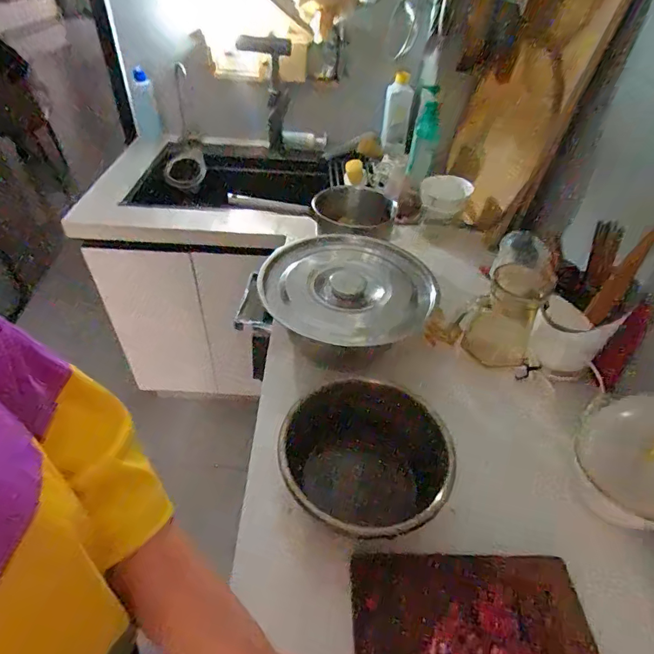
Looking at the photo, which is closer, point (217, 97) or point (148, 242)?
point (148, 242)

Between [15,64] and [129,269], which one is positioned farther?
[15,64]

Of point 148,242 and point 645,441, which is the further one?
point 148,242

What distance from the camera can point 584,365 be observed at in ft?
2.330

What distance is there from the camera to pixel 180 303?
118.6cm

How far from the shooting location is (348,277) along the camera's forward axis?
0.770 metres

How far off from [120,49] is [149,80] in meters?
0.110

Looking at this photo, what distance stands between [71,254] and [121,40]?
25.89 inches

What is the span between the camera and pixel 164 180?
1385mm

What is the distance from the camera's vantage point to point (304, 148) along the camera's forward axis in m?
1.409

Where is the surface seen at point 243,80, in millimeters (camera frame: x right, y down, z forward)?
(-257, -758, 1304)

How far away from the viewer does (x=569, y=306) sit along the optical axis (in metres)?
0.695

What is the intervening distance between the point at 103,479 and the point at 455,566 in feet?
1.338

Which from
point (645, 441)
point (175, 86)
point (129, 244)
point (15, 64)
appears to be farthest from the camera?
point (15, 64)

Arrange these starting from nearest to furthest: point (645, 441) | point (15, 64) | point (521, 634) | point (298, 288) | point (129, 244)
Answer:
1. point (521, 634)
2. point (645, 441)
3. point (298, 288)
4. point (129, 244)
5. point (15, 64)

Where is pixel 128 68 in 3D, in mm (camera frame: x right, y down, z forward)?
(-604, -787, 1289)

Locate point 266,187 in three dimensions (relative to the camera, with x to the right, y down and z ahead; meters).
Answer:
(-0.201, -0.460, 1.400)

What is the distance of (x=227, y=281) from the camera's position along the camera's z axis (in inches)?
45.03

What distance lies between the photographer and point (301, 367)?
2.827ft

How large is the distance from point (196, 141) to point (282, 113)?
0.959 ft

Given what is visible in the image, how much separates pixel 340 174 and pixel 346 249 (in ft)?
1.883

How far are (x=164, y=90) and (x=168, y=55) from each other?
0.310 feet

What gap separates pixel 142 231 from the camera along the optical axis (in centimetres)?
111.8
